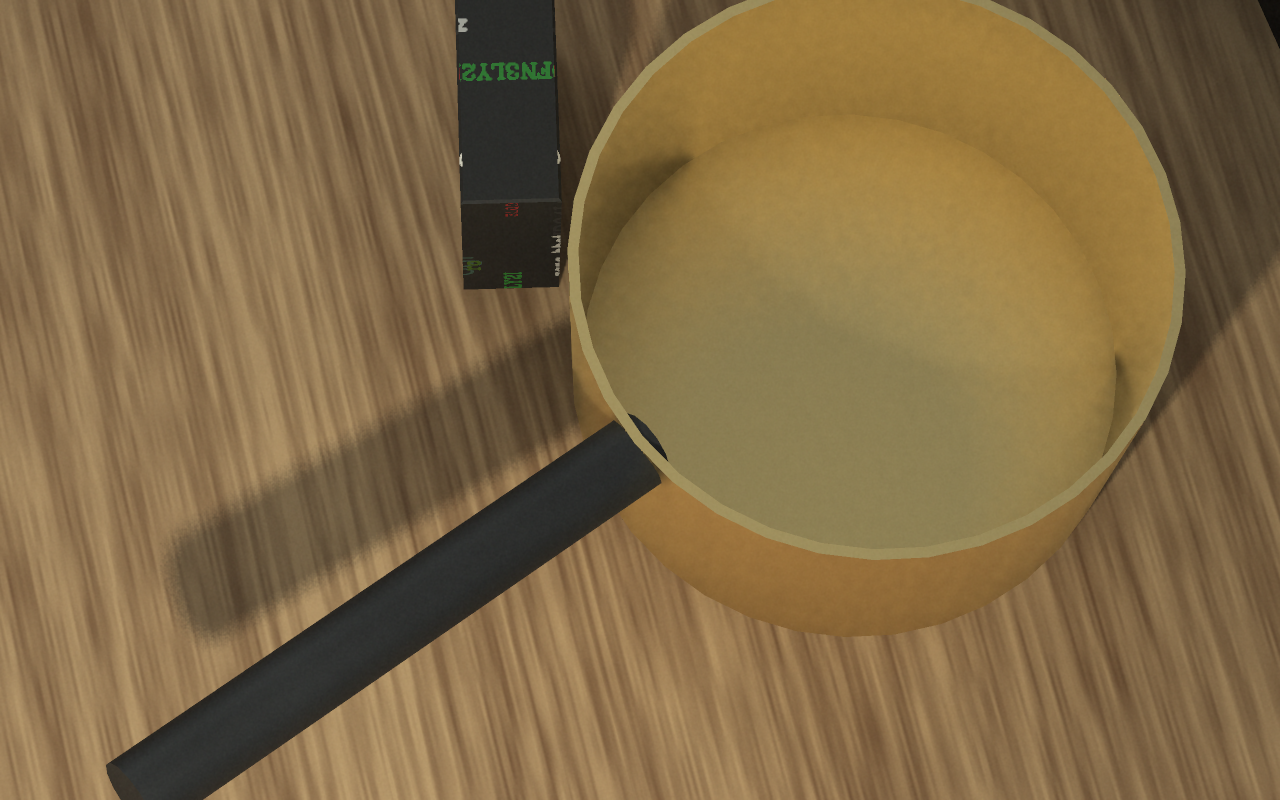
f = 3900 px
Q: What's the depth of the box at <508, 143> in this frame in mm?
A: approximately 1099 millimetres
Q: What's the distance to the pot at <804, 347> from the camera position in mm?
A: approximately 1158 millimetres
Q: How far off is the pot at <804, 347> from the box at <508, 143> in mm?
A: approximately 119 millimetres
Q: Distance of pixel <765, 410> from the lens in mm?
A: approximately 1152 millimetres
